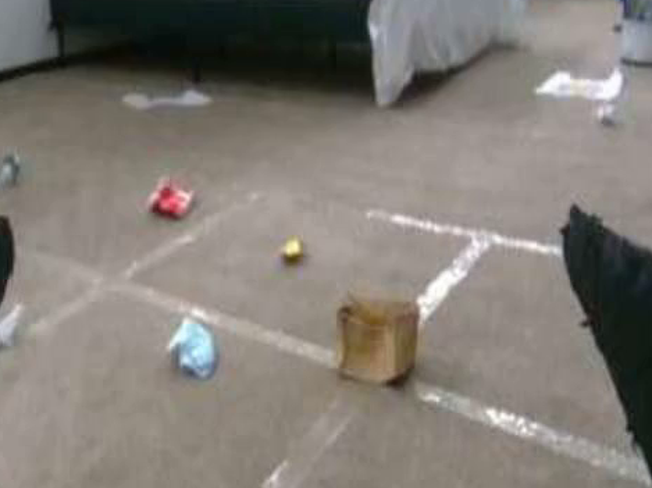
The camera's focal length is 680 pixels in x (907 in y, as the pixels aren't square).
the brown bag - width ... 12.7 centimetres
